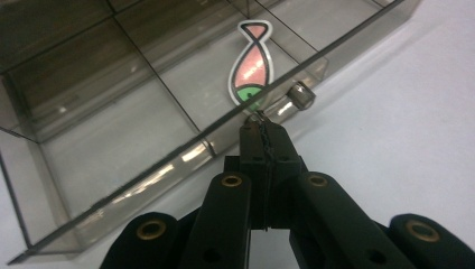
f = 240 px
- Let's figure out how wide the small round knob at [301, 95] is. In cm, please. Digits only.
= 1.3
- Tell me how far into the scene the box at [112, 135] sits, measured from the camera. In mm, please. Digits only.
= 133
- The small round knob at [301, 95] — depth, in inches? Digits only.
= 4.5
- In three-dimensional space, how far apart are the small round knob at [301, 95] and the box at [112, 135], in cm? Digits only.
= 10.2
